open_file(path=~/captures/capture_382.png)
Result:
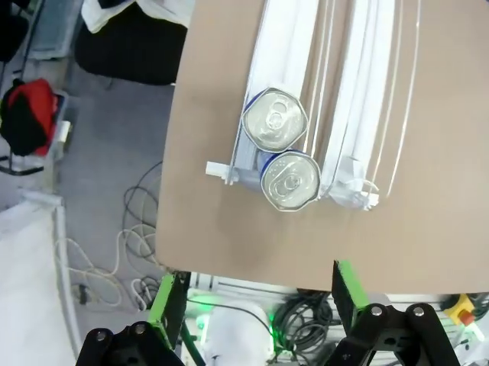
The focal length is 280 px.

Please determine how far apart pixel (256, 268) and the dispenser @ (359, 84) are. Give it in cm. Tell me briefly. Straight-line distance, pixel (256, 268) to the dispenser @ (359, 84): 30.2cm.
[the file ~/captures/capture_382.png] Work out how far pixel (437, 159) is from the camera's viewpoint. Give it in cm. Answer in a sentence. As far as I can tell, pixel (437, 159) is 36.3cm from the camera.
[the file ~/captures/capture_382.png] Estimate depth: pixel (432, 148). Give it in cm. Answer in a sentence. The image puts pixel (432, 148) at a depth of 35.9cm.
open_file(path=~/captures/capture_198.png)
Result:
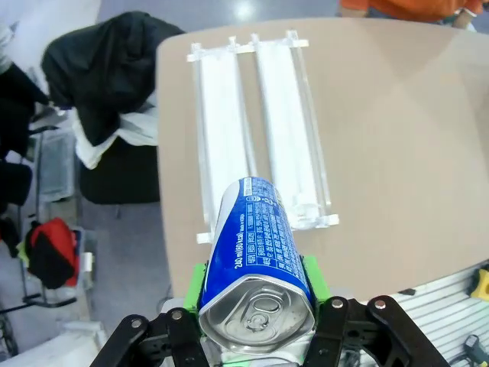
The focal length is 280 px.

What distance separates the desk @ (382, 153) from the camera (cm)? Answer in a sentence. As far as I can tell, the desk @ (382, 153) is 48.1cm from the camera.
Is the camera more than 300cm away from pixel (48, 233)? no
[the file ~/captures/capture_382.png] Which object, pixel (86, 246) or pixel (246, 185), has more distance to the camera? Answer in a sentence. Of the pair pixel (86, 246) and pixel (246, 185), the one farther out is pixel (86, 246).
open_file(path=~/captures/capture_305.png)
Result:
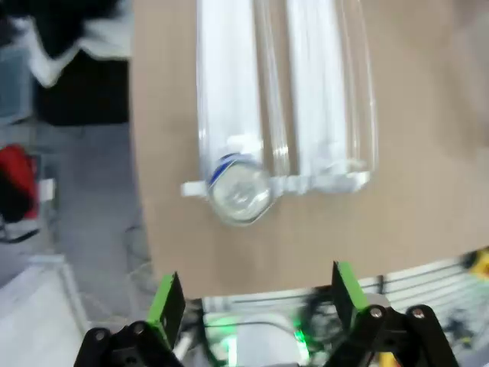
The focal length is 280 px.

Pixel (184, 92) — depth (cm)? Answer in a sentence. Looking through the camera, pixel (184, 92) is about 33.1cm away.
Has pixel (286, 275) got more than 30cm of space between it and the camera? yes
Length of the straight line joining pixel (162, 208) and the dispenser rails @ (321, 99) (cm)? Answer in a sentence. The Euclidean distance from pixel (162, 208) to the dispenser rails @ (321, 99) measures 25.3cm.
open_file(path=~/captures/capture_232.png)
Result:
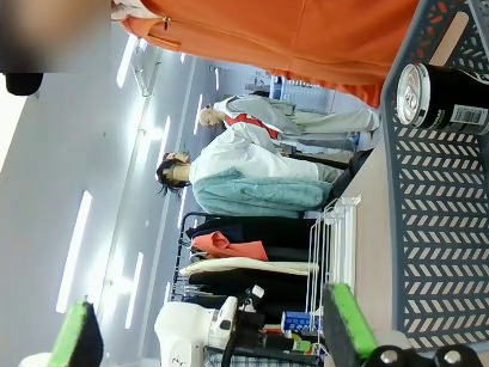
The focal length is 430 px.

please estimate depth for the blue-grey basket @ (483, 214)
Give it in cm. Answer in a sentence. The estimated depth of the blue-grey basket @ (483, 214) from the camera is 43.2cm.
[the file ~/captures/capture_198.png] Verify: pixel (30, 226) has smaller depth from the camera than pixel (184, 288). no
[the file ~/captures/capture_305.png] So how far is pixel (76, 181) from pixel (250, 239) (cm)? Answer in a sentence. The segment joining pixel (76, 181) and pixel (250, 239) has a length of 121.1cm.
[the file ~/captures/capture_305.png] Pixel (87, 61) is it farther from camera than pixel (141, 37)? yes
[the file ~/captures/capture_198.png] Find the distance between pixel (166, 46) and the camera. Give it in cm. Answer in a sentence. Looking through the camera, pixel (166, 46) is about 53.5cm away.
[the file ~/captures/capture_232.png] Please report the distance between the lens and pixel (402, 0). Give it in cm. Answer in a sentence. The camera is separated from pixel (402, 0) by 59.1cm.
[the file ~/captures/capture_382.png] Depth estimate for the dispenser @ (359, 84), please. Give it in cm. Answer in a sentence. The distance between the lens and the dispenser @ (359, 84) is 33.5cm.
